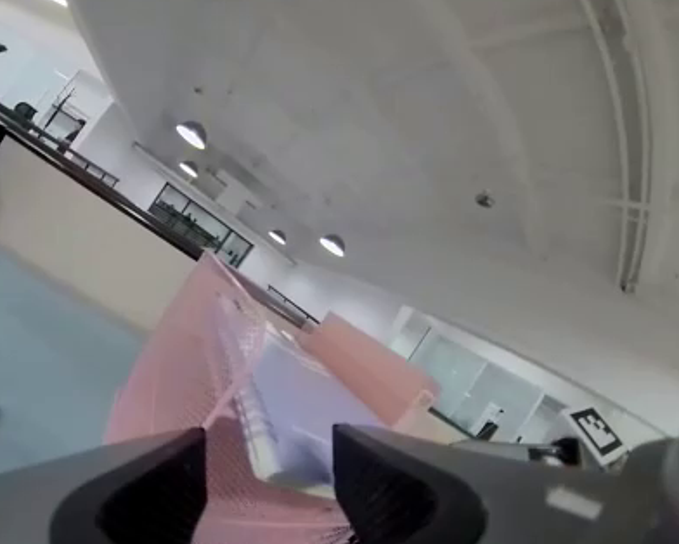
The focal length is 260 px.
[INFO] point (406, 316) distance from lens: 4.98 m
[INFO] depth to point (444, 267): 4.38 m
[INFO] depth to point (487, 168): 3.00 m
